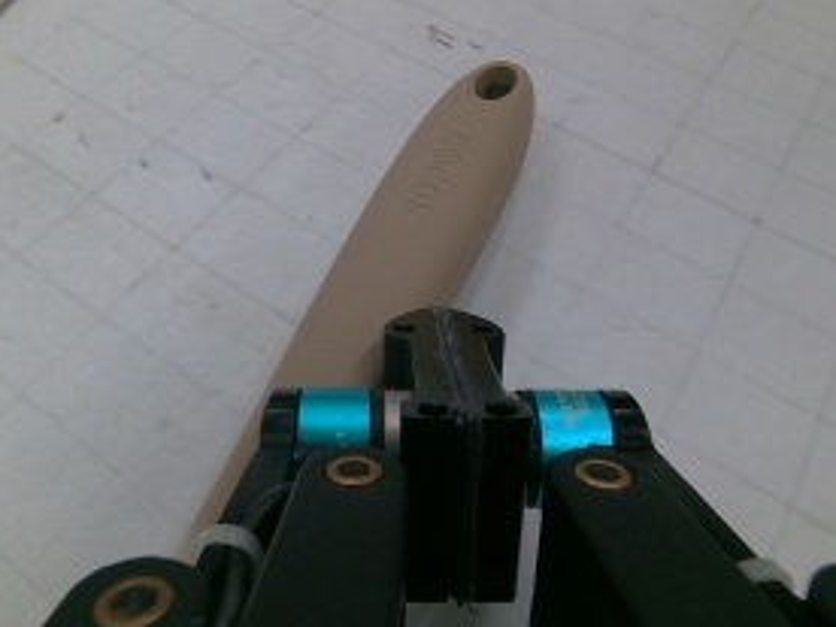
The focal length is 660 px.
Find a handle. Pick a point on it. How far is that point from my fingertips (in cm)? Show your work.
Where the fingertips would meet: pixel (428, 379), depth ≈ 11.4 cm
Handle: pixel (428, 213), depth ≈ 10.5 cm
Ahead = object depth - fingertip depth = 10.5 - 11.4 = -0.9 cm
Right of the fingertips ≈ -0.1 cm
Down from the fingertips ≈ -2.7 cm
Distance = sqrt(ahead^2 + right^2 + down^2) = sqrt((-0.9)^2 + (-0.1)^2 + (-2.7)^2) = 2.8 cm
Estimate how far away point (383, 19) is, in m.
0.17
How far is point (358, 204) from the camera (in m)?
0.14
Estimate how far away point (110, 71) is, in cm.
15.6
